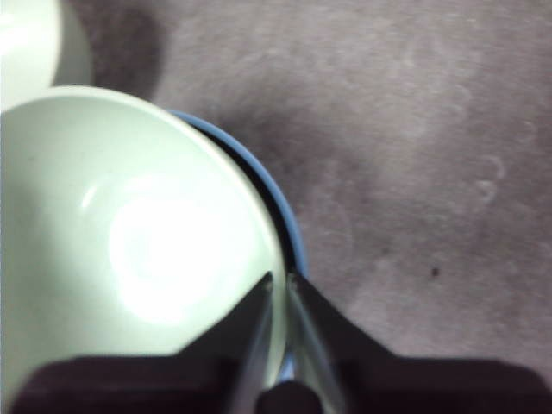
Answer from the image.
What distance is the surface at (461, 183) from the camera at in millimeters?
The surface at (461, 183) sits about 187 mm away.
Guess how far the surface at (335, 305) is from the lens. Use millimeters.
Somewhere near 193 mm.
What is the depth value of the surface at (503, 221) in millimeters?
Its depth is about 181 mm.
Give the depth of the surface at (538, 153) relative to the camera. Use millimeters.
181 mm from the camera.
